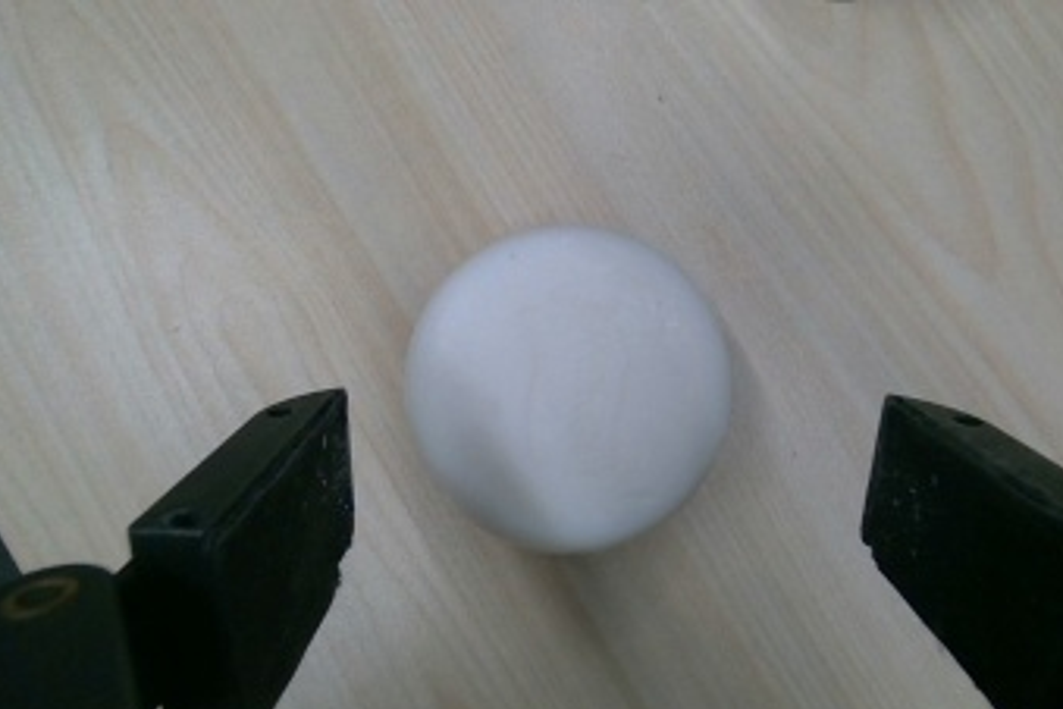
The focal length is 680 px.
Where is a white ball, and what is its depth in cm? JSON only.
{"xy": [572, 387], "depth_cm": 12.8}
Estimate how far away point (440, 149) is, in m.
0.166
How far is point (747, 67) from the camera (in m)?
0.171
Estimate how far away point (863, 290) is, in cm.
16.8
